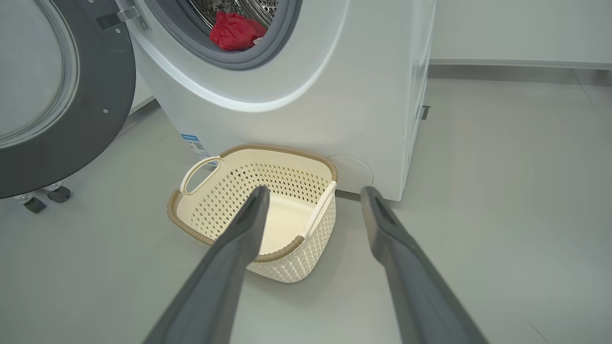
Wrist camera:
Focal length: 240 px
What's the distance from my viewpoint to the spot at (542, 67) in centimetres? 70.7
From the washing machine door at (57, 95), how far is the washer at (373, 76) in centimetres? 48.8
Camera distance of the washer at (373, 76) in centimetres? 30.9
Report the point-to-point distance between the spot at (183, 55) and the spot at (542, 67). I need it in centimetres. 104.8
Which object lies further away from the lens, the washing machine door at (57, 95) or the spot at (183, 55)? spot at (183, 55)
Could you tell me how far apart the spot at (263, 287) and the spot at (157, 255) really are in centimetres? 27.7
